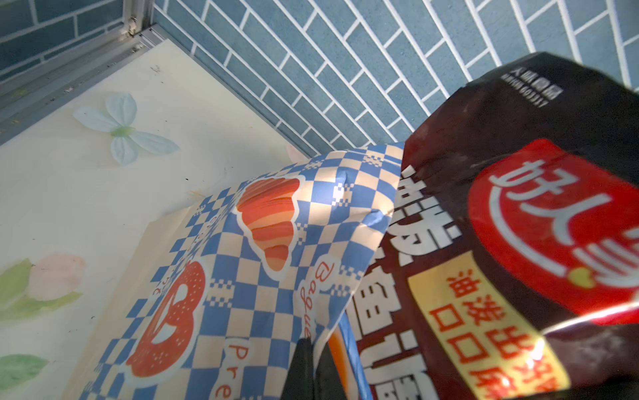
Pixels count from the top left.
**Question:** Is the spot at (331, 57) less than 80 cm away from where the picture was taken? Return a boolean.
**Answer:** true

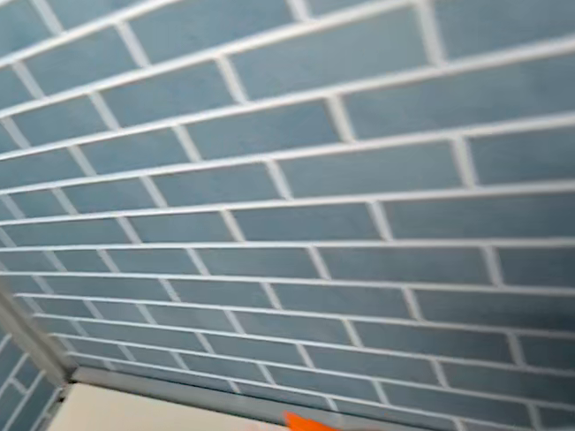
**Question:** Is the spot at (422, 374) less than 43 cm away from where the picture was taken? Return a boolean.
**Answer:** false

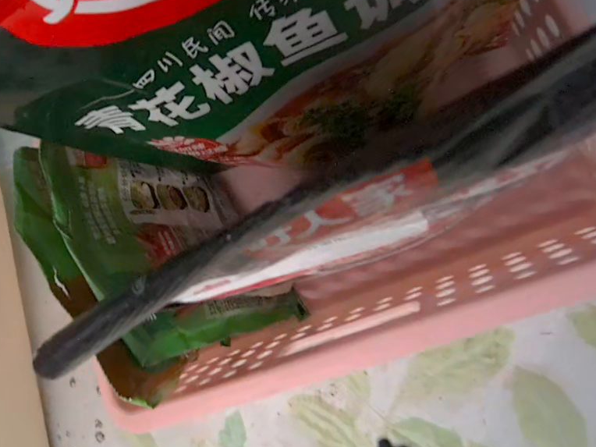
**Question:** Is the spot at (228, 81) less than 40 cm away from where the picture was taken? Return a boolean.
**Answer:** true

